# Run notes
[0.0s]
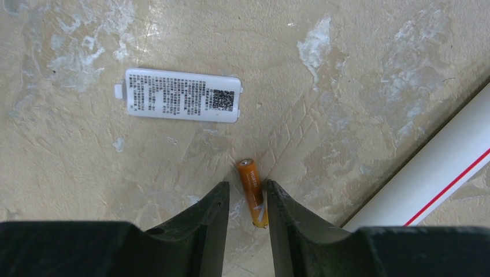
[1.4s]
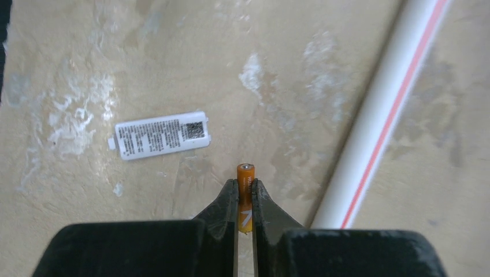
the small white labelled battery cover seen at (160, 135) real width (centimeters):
2.3
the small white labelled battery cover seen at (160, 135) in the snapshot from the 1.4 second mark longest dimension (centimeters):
6.3
